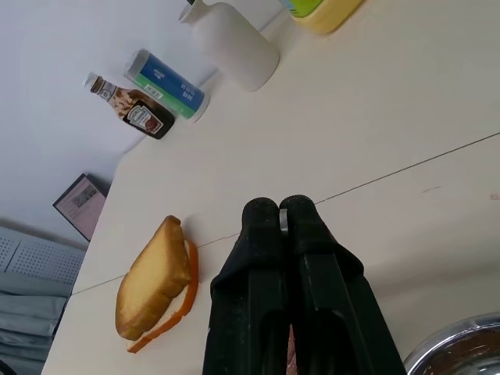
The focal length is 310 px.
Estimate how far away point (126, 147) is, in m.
0.841
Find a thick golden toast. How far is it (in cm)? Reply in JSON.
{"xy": [158, 275], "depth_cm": 35.4}
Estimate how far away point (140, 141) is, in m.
0.810
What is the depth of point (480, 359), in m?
0.145
